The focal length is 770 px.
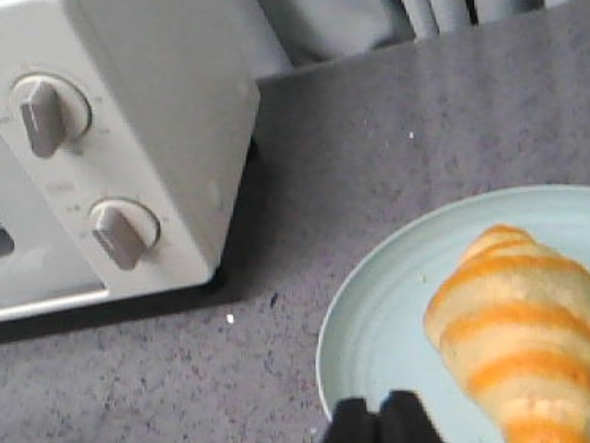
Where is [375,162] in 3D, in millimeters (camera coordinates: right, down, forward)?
(56, -41, 542)

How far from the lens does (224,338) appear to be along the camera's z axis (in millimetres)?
450

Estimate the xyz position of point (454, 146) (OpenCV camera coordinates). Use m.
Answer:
(0.109, -0.051, 0.526)

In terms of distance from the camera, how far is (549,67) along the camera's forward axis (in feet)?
1.85

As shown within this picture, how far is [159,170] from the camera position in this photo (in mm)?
404

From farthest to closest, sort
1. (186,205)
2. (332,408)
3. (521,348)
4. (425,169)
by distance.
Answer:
(425,169) > (186,205) > (332,408) > (521,348)

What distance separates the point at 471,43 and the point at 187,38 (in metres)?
0.27

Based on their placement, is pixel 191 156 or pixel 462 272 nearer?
pixel 462 272

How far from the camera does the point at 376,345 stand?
1.308 feet

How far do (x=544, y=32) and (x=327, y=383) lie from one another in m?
0.38

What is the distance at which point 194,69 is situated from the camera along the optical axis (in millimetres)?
472

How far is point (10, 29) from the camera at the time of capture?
360 mm

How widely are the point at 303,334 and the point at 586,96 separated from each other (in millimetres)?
261

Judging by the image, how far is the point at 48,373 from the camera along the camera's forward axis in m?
0.48

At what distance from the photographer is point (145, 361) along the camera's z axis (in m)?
0.46

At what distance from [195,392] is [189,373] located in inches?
0.61

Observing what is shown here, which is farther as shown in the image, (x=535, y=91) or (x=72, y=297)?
(x=535, y=91)

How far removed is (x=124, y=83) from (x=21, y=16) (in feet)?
0.17

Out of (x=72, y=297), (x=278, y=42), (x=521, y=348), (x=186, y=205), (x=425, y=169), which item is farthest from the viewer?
(x=278, y=42)

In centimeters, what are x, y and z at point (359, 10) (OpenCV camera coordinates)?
(5.8, -18.9, 70.0)

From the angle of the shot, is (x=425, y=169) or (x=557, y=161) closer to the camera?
(x=557, y=161)

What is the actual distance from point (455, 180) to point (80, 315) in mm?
256

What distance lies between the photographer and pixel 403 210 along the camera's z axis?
489 mm
